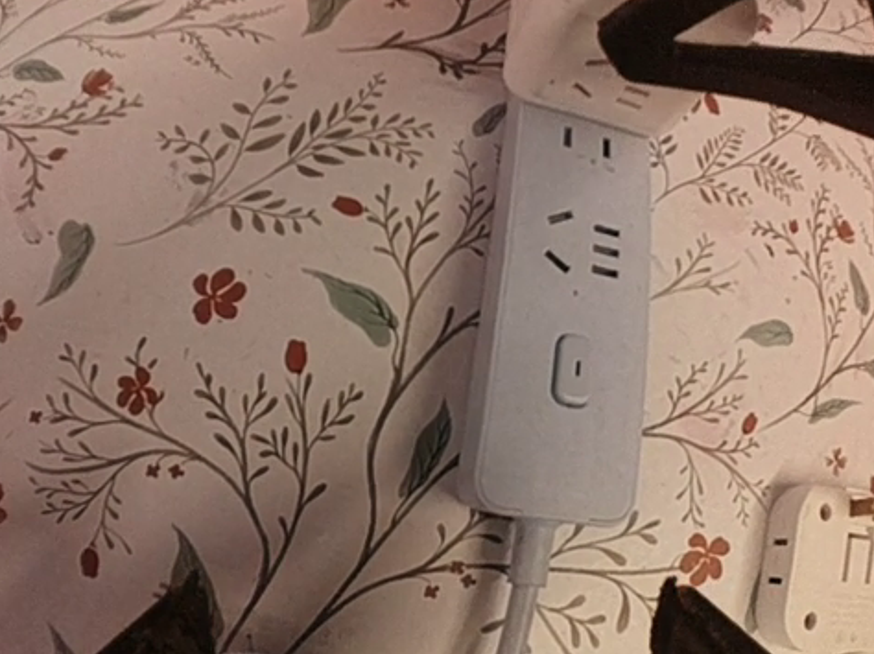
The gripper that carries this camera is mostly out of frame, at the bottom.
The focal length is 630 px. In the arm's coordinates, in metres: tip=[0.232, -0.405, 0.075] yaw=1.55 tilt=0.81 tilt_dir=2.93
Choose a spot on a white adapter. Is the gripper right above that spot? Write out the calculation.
White adapter: pixel (832, 590)
Spot straight below the gripper: (383, 585)
Error right in the picture ~ 0.142 m
Error up in the picture ~ -0.015 m
Picture right, in the arm's axes = (cos(yaw), sin(yaw)) = (cos(1.55), sin(1.55)) = (0.021, 1.000)
Picture up, in the arm's axes = (-sin(yaw), cos(yaw)) = (-1.000, 0.021)
Move = error right * picture right + error up * picture up = 0.142 * (0.021, 1.000) + (-0.015) * (-1.000, 0.021) = (0.018, 0.142) m
Goal = tip + move = (0.232, -0.405) + (0.018, 0.142) = (0.250, -0.263) m
Distance to move = sqrt(0.018**2 + 0.142**2) = 0.143 m
Lined up (within 0.02 m)? 0.143 >= 0.02, so no
